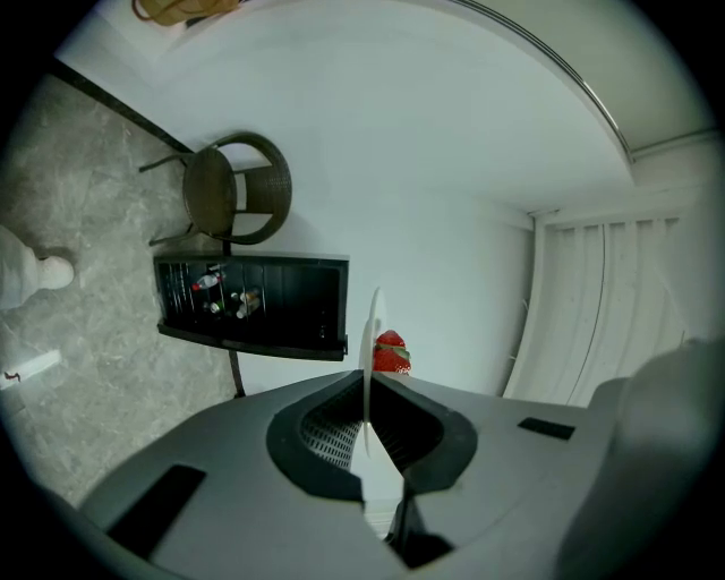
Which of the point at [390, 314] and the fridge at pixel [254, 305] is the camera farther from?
the point at [390, 314]
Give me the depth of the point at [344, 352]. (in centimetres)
63.9 centimetres
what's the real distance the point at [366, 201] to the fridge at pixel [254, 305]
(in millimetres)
927 millimetres
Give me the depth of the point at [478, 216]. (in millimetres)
1066 millimetres
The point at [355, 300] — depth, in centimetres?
114.8 centimetres
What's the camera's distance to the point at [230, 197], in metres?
0.707 metres
